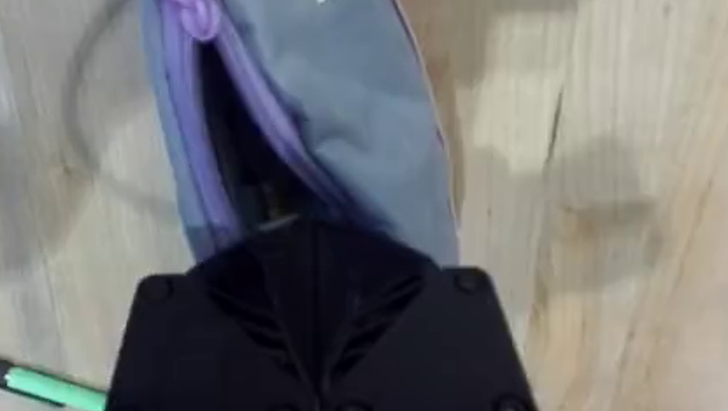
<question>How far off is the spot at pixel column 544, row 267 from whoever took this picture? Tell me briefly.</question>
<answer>Depth: 29.7 cm.</answer>
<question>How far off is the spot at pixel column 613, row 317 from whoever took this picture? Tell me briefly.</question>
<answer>Depth: 30.8 cm.</answer>
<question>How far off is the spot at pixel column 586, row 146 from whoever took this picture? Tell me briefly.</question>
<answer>Depth: 27.2 cm.</answer>
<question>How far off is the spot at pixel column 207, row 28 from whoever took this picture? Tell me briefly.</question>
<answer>Depth: 18.0 cm.</answer>
